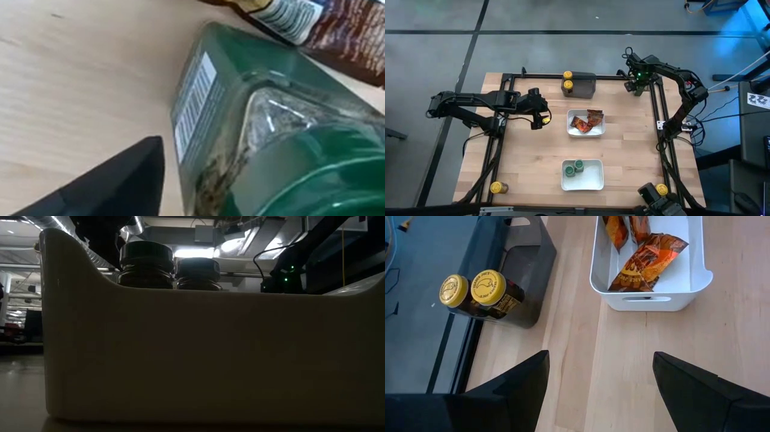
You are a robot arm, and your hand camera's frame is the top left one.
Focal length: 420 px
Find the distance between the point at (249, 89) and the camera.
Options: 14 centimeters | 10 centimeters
10 centimeters
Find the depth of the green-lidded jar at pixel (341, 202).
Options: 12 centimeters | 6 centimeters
6 centimeters
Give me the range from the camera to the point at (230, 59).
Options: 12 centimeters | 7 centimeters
12 centimeters
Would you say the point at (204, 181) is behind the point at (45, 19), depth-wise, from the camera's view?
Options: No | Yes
No
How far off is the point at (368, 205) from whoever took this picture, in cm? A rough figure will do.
6 centimeters.
